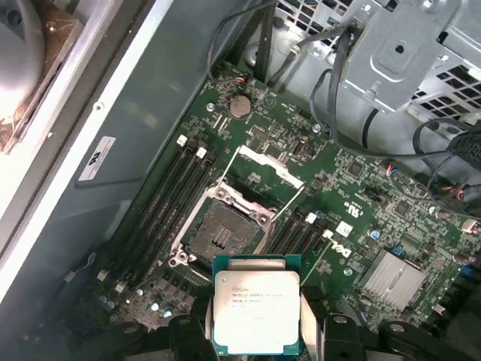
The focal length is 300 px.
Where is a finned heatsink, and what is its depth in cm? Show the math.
Location: (390, 277)
Edge pixels: (369, 267), (415, 293)
Size in pixels = sqrt((415 - 369)^2 + (293 - 267)^2) = 53 px
Actual size: about 4.8 cm
Depth = focal length * actual size / size in pixels = 300 * 4.8 / 53 = 27.2 cm
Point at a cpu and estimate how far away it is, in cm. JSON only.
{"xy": [258, 305], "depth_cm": 14.4}
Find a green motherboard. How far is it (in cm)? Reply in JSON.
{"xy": [331, 188], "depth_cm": 28.4}
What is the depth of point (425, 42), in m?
0.193
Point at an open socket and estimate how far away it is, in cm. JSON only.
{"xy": [225, 229], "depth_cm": 28.7}
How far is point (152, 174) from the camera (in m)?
0.287
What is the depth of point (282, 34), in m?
0.292
